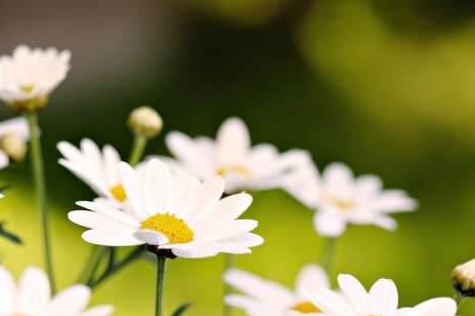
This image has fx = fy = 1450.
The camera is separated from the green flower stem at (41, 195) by 37.9 cm.
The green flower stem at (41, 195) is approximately 0.2 cm in width.
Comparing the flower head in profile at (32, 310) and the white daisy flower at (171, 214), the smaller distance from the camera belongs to the flower head in profile.
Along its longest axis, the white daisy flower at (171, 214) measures 4.2 cm.
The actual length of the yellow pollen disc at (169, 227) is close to 1.1 cm.
